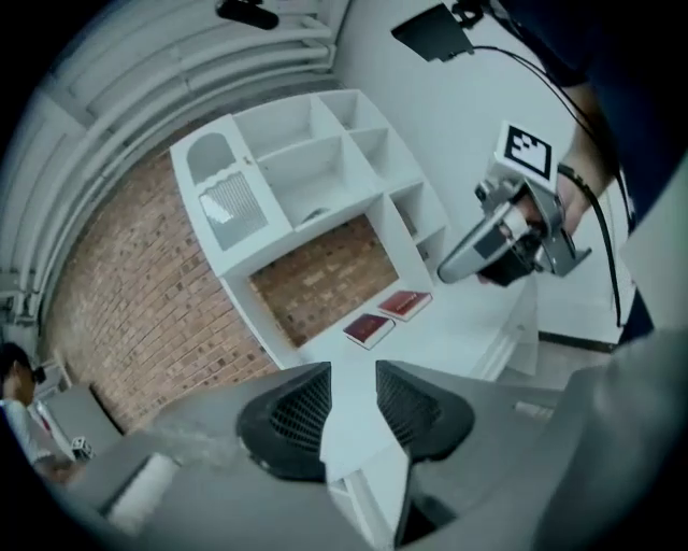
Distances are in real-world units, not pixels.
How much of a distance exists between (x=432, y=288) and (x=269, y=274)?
0.788 m

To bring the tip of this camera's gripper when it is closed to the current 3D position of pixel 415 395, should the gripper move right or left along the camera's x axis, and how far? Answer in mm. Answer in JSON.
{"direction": "right", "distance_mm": 23}

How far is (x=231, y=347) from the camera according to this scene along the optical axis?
2.301 ft

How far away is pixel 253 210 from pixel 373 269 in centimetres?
66.6

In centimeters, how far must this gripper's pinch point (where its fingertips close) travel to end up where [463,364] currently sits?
38.2

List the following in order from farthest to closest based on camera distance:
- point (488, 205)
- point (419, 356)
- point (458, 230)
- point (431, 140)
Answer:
point (458, 230)
point (431, 140)
point (419, 356)
point (488, 205)

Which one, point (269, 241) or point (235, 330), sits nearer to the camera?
point (269, 241)

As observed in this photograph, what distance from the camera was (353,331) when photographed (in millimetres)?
681

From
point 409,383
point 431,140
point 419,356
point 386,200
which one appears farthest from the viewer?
point 431,140

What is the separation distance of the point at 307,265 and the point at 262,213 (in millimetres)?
377

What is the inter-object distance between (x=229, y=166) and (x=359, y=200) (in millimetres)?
504

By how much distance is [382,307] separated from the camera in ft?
2.591

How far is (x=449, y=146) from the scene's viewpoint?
74.3cm

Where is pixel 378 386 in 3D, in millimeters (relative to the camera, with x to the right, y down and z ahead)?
(21, 75, 99)

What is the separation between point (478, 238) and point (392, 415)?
168mm

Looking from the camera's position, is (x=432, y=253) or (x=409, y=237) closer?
(x=409, y=237)

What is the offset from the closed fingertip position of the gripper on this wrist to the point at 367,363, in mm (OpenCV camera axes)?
(57, 242, 411)

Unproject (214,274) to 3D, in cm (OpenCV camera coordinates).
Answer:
(-67.9, -1.4, 68.6)

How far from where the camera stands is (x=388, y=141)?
0.705 metres

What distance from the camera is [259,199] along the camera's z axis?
0.468 metres

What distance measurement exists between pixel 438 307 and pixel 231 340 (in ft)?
3.254

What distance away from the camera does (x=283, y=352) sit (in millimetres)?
579

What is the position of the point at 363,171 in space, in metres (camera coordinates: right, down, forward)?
(0.066, -0.455, 0.620)

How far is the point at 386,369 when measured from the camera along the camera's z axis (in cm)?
9.2

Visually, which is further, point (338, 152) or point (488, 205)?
point (338, 152)

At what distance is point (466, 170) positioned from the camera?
757 millimetres

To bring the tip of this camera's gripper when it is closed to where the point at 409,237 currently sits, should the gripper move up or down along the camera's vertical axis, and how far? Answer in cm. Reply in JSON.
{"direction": "up", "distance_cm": 22.6}
